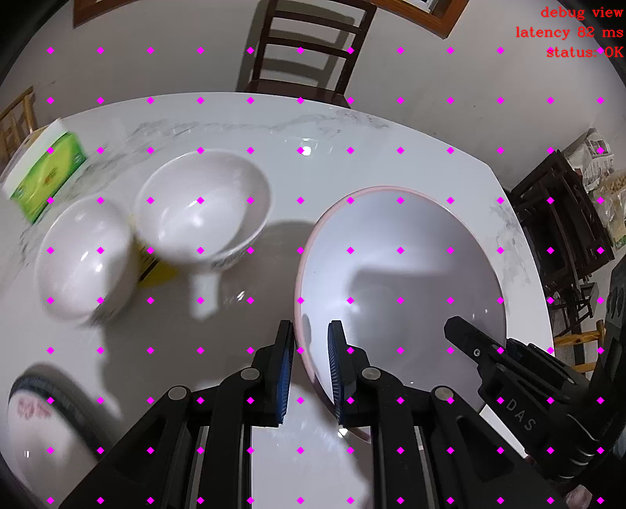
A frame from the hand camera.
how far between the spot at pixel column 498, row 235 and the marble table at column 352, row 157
12.6 inches
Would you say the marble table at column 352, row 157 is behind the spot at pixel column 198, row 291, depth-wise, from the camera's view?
Yep
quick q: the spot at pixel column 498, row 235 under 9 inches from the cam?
Nope
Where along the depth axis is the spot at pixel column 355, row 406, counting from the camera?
2.6 inches
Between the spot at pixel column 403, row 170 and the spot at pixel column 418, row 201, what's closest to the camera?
The spot at pixel column 418, row 201
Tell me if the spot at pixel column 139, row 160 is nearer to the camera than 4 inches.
Nope
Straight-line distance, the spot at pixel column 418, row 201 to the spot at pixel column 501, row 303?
3.8 inches
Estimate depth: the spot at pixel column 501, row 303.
5.2 inches
